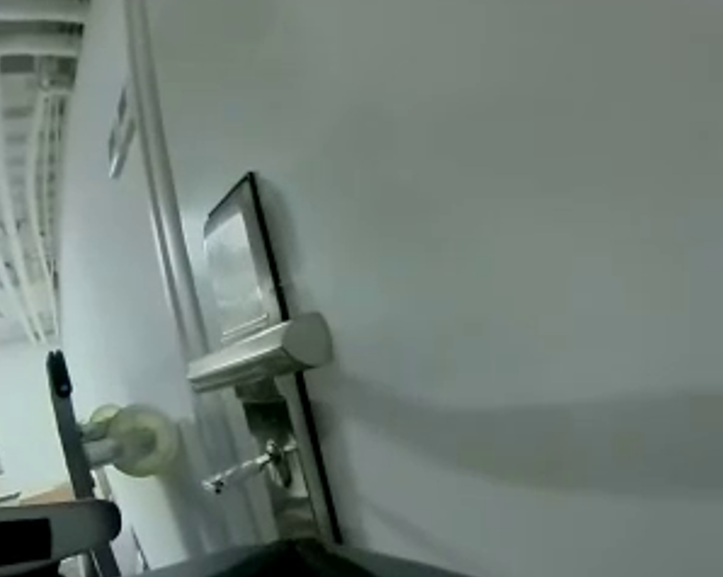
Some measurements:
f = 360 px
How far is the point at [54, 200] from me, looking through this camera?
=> The depth is 1684 mm.
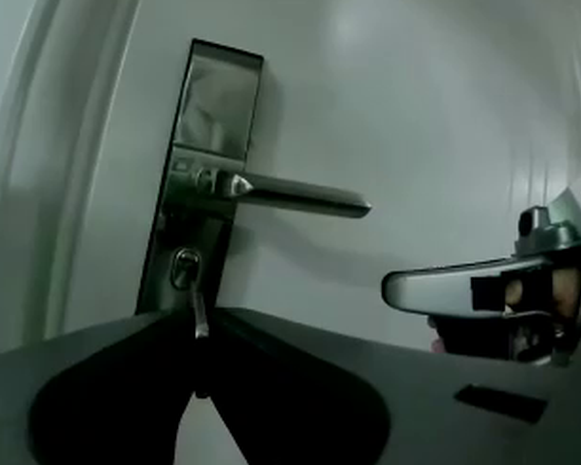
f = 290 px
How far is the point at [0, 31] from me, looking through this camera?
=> The depth is 135 mm.
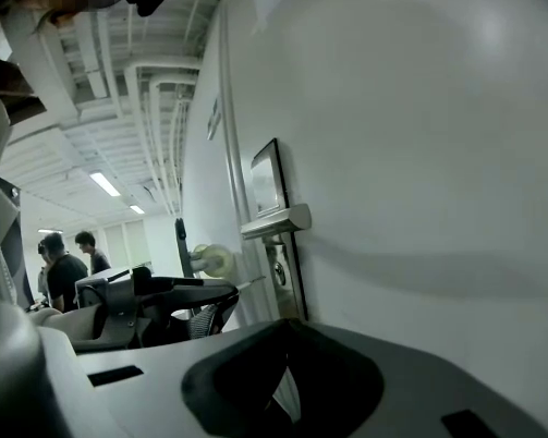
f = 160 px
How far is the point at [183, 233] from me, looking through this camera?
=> The depth is 477 mm.
